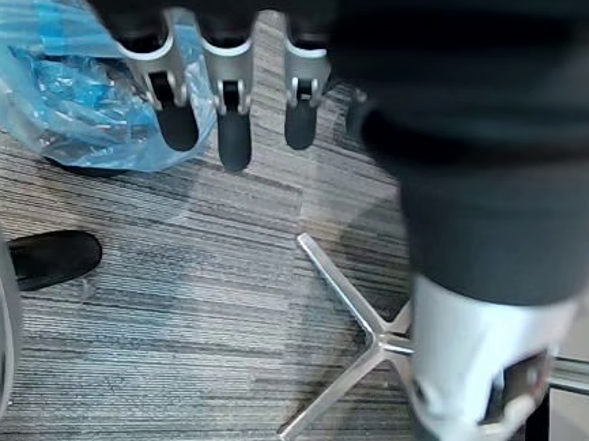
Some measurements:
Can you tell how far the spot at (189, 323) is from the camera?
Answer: ~0.584 meters
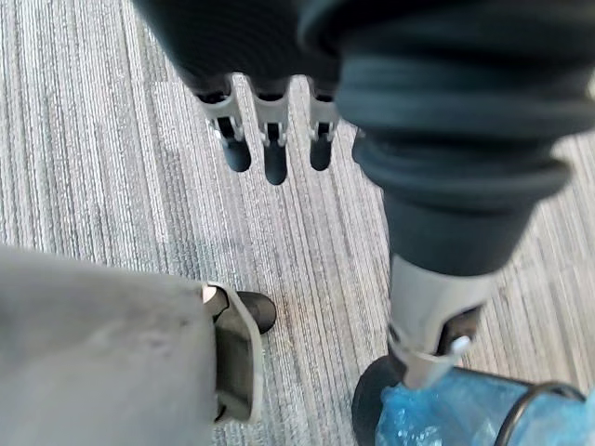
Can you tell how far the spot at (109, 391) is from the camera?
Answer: ~0.091 meters
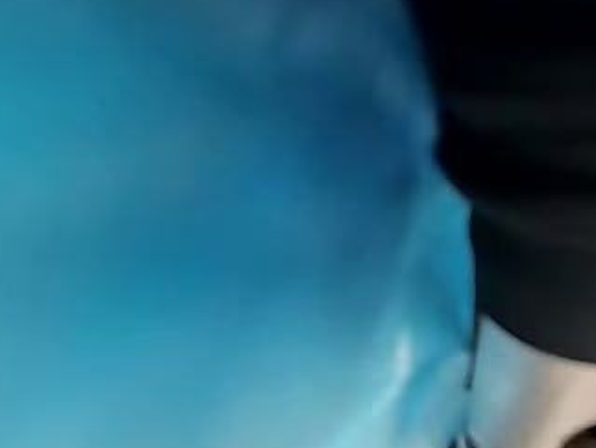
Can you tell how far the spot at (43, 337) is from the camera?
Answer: ~0.077 meters
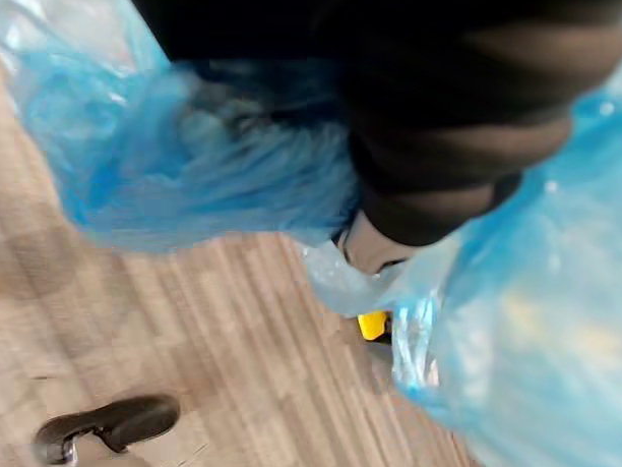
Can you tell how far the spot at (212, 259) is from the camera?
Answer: ~0.718 meters
